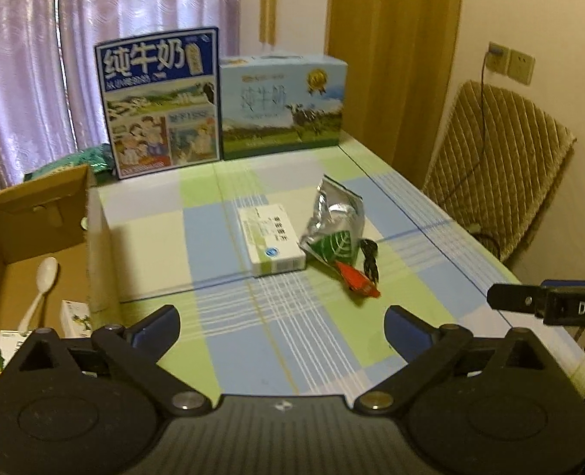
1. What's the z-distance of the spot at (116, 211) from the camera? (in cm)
Estimated at 49.6 cm.
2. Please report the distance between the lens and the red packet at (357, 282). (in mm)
361 mm.
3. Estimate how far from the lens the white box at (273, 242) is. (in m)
Roughly 0.429 m from the viewpoint.
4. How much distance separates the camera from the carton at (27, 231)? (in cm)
About 36.0 cm.
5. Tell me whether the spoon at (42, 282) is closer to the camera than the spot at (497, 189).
yep
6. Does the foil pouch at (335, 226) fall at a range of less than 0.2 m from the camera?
nope
